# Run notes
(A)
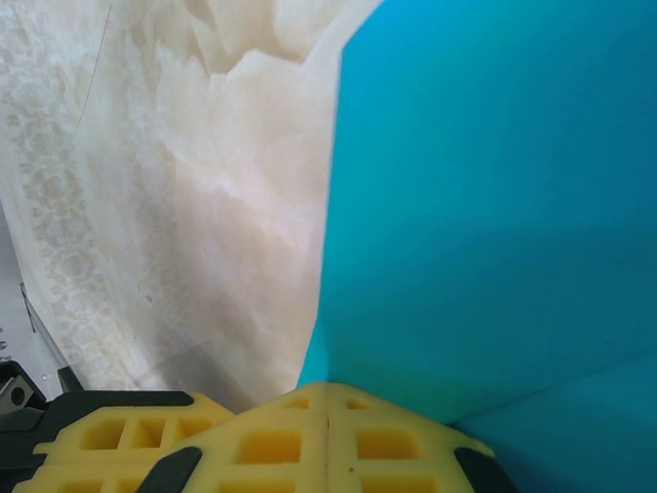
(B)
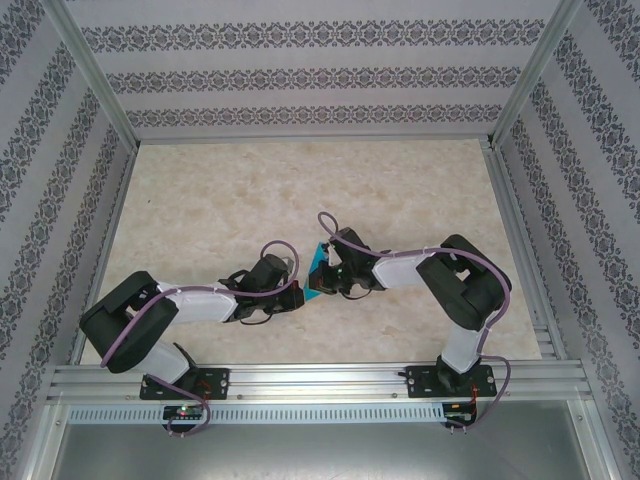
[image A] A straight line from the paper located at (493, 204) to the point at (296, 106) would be 1.7 inches long.
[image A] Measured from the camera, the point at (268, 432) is 2.8 inches away.
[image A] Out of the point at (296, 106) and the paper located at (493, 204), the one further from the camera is the point at (296, 106).
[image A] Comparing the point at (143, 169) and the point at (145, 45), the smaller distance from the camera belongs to the point at (145, 45).
